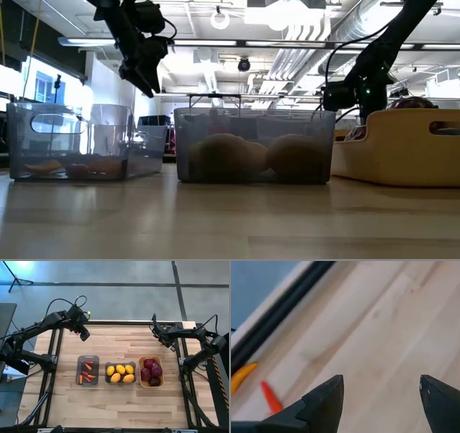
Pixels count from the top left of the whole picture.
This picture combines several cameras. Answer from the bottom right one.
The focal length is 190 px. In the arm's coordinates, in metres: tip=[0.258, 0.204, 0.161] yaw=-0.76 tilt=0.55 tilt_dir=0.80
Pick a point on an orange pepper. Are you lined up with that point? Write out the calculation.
Orange pepper: at (239, 379)
Where the gripper would land: (373, 388)
Error right in the image ≈ -0.190 m
Error up in the image ≈ 0.011 m
Image right, in the arm's axes = (cos(yaw), sin(yaw)) = (cos(-0.76), sin(-0.76)) = (0.725, -0.689)
Image up, in the arm's axes = (-sin(yaw), cos(yaw)) = (0.689, 0.725)
Move = error right × image right + error up × image up = -0.190 × (0.725, -0.689) + 0.011 × (0.689, 0.725) = (-0.130, 0.139) m
Goal = tip + move = (0.258, 0.204) + (-0.130, 0.139) = (0.128, 0.343) m
Length of the move = √((-0.130)² + 0.139²) = 0.190 m
Lined up (within 0.02 m)? 0.190 ≥ 0.02, so no
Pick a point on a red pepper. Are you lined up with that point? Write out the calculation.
Red pepper: at (271, 398)
Where the gripper would land: (373, 388)
Error right in the image ≈ -0.147 m
Error up in the image ≈ -0.014 m
Image right, in the arm's axes = (cos(yaw), sin(yaw)) = (cos(-0.76), sin(-0.76)) = (0.725, -0.689)
Image up, in the arm's axes = (-sin(yaw), cos(yaw)) = (0.689, 0.725)
Move = error right × image right + error up × image up = -0.147 × (0.725, -0.689) + (-0.014) × (0.689, 0.725) = (-0.116, 0.091) m
Goal = tip + move = (0.258, 0.204) + (-0.116, 0.091) = (0.142, 0.295) m
Length of the move = √((-0.116)² + 0.091²) = 0.147 m
Lined up (within 0.02 m)? 0.147 ≥ 0.02, so no
